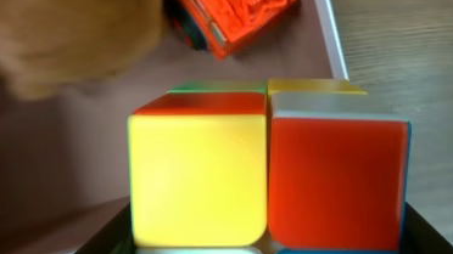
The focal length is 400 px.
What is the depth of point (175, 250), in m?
0.074
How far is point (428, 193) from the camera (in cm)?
29.3
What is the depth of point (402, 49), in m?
0.301
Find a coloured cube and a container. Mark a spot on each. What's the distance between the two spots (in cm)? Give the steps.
Coloured cube: pixel (337, 141), depth ≈ 7.2 cm
Container: pixel (5, 169), depth ≈ 22.5 cm
Offset across the image ≈ 17.1 cm
Depth offset = 22.5 - 7.2 = 15.3 cm
Total distance = √(offset across the image² + depth offset²) = √(17.1² + 15.3²) = 22.9 cm
